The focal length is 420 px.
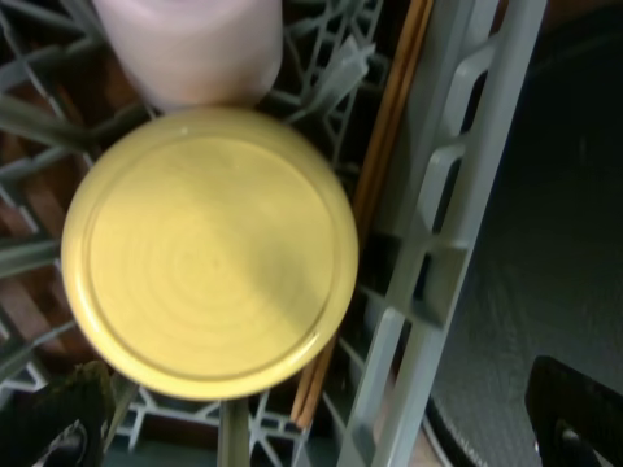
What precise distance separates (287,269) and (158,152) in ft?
0.181

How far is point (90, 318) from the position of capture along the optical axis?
135mm

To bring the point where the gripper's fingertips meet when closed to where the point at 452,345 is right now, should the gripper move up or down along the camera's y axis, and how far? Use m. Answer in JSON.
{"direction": "down", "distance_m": 0.036}

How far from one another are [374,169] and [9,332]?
0.636 feet

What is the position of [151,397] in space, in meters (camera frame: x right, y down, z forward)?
(-0.082, 0.085, 0.218)

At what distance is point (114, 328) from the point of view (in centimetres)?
13.6

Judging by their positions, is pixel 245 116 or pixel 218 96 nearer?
pixel 245 116

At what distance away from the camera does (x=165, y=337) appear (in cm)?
13.8

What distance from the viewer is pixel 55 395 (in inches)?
3.05

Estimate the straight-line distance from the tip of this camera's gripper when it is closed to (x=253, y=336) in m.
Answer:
0.051

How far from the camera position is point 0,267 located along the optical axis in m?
0.155

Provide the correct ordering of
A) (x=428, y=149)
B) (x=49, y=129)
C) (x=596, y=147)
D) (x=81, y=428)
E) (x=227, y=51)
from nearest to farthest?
(x=81, y=428), (x=227, y=51), (x=49, y=129), (x=428, y=149), (x=596, y=147)

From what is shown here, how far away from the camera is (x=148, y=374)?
13.9cm

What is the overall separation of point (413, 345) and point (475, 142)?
0.077 meters

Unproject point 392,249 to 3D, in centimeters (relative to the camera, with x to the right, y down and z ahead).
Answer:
(3.8, 0.8, 19.7)

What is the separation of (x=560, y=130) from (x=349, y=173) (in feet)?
0.474

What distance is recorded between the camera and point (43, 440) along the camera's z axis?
0.074 metres

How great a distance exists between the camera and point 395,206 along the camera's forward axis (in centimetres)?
20.0

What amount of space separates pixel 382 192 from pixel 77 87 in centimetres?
16.2

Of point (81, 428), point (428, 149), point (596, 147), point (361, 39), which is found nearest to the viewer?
point (81, 428)

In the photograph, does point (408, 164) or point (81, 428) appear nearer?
point (81, 428)

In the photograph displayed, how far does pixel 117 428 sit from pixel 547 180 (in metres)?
0.284

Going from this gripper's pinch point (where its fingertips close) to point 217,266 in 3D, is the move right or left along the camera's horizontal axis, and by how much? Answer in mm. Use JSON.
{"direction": "left", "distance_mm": 32}

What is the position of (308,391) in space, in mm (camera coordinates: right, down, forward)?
(-2, 87, 233)

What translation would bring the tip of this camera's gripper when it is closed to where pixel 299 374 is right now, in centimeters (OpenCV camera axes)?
(-0.8, 4.6, 14.4)

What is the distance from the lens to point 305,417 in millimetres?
229
